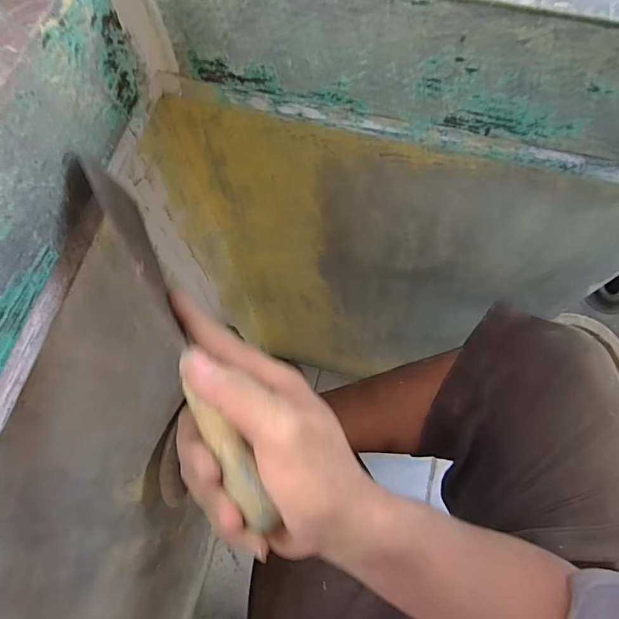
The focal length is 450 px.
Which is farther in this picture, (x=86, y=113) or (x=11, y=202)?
(x=86, y=113)

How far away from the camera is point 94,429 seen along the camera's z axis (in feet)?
1.203

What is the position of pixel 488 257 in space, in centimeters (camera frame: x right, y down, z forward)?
(18.1, -5.2, 45.5)

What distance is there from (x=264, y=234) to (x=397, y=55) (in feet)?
1.077

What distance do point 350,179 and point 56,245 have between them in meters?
0.249

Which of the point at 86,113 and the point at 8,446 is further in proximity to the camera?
the point at 8,446

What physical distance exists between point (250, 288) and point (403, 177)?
1.205ft

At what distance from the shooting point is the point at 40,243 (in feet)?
0.688

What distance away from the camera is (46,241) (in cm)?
21.4

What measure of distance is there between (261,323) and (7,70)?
0.695 meters

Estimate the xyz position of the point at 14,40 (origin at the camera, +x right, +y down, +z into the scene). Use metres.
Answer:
(-0.119, -0.108, 0.181)

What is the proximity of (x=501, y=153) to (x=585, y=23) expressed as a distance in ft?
0.298

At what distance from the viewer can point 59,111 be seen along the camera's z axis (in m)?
0.204

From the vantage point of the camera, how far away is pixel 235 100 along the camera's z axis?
0.941 feet

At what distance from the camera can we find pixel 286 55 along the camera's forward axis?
9.30 inches

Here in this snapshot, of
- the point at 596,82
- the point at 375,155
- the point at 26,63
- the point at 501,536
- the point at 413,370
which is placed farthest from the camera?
the point at 413,370

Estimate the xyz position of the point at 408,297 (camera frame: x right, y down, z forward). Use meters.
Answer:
(0.131, -0.016, 0.596)

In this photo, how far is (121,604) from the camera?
515 millimetres

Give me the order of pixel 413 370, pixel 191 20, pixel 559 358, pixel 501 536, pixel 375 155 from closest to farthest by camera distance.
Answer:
pixel 191 20
pixel 501 536
pixel 375 155
pixel 559 358
pixel 413 370

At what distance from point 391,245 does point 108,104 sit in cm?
31.3

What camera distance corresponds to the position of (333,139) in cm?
35.4

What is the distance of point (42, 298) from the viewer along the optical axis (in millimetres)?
228

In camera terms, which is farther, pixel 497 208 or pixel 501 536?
pixel 497 208
